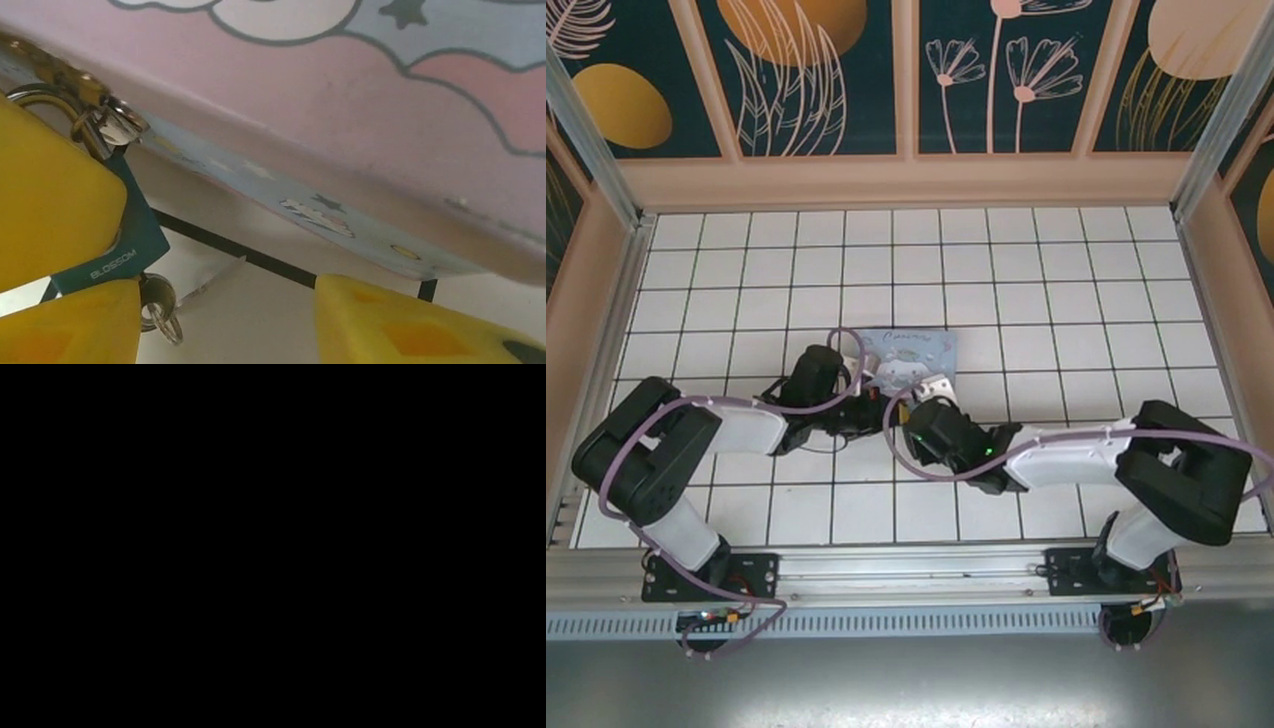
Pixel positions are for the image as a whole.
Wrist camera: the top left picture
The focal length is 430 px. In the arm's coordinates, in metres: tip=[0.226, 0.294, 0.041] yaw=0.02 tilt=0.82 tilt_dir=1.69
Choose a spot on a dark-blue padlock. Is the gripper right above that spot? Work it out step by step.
Dark-blue padlock: at (117, 251)
Spot straight below the gripper: (236, 299)
Gap right in the image ~ -0.022 m
Gap up in the image ~ 0.010 m
Image right, in the arm's axes = (cos(yaw), sin(yaw)) = (cos(0.02), sin(0.02)) = (1.000, 0.020)
Image up, in the arm's axes = (-sin(yaw), cos(yaw)) = (-0.020, 1.000)
Move = gap right * image right + gap up * image up = -0.022 * (1.000, 0.020) + 0.010 * (-0.020, 1.000) = (-0.022, 0.010) m
New position = tip + move = (0.226, 0.294) + (-0.022, 0.010) = (0.204, 0.304) m
Distance to move = sqrt((-0.022)**2 + 0.010**2) = 0.024 m
Lined up (within 0.02 m)? 0.024 >= 0.02, so no
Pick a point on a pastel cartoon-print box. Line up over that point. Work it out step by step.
Pastel cartoon-print box: at (304, 71)
Spot straight below the gripper: (236, 299)
Gap right in the image ~ 0.016 m
Gap up in the image ~ 0.029 m
Image right, in the arm's axes = (cos(yaw), sin(yaw)) = (cos(0.02), sin(0.02)) = (1.000, 0.020)
Image up, in the arm's axes = (-sin(yaw), cos(yaw)) = (-0.020, 1.000)
Move = gap right * image right + gap up * image up = 0.016 * (1.000, 0.020) + 0.029 * (-0.020, 1.000) = (0.015, 0.029) m
New position = tip + move = (0.226, 0.294) + (0.015, 0.029) = (0.241, 0.323) m
Distance to move = sqrt(0.015**2 + 0.029**2) = 0.033 m
Lined up before moving (within 0.02 m)? 0.033 >= 0.02, so no
